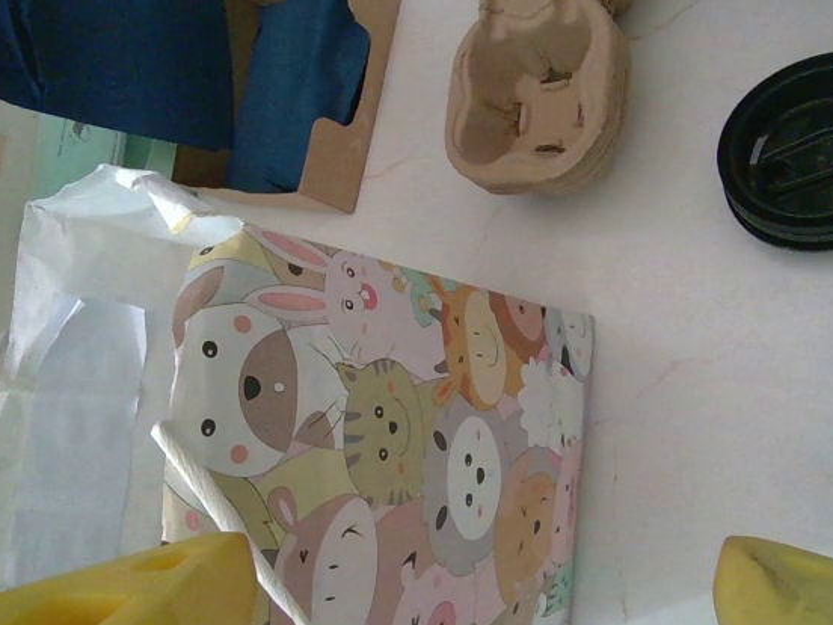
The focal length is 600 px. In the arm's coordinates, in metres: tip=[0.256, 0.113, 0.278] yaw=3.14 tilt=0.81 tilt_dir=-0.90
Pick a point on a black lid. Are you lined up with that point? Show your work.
Black lid: pixel (830, 147)
Where the gripper would land, going straight down: (756, 470)
Error right in the picture ≈ 0.047 m
Error up in the picture ≈ 0.156 m
Picture right, in the arm's axes = (cos(yaw), sin(yaw)) = (cos(3.14), sin(3.14)) = (-1.000, 0.002)
Picture up, in the arm's axes = (-sin(yaw), cos(yaw)) = (-0.002, -1.000)
Move = error right · picture right + error up · picture up = 0.047 · (-1.000, 0.002) + 0.156 · (-0.002, -1.000) = (-0.047, -0.156) m
New position = tip + move = (0.256, 0.113) + (-0.047, -0.156) = (0.209, -0.043) m
Length of the move = √((-0.047)² + (-0.156)²) = 0.163 m
Lined up (within 0.02 m)? 0.163 ≥ 0.02, so no
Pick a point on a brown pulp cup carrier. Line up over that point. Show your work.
Brown pulp cup carrier: pixel (537, 86)
Where the gripper would land, going straight down: (756, 470)
Error right in the picture ≈ -0.108 m
Error up in the picture ≈ 0.236 m
Picture right, in the arm's axes = (cos(yaw), sin(yaw)) = (cos(3.14), sin(3.14)) = (-1.000, 0.002)
Picture up, in the arm's axes = (-sin(yaw), cos(yaw)) = (-0.002, -1.000)
Move = error right · picture right + error up · picture up = -0.108 · (-1.000, 0.002) + 0.236 · (-0.002, -1.000) = (0.108, -0.236) m
New position = tip + move = (0.256, 0.113) + (0.108, -0.236) = (0.364, -0.123) m
Length of the move = √(0.108² + (-0.236)²) = 0.260 m
Lined up before moving (within 0.02 m)? 0.260 ≥ 0.02, so no
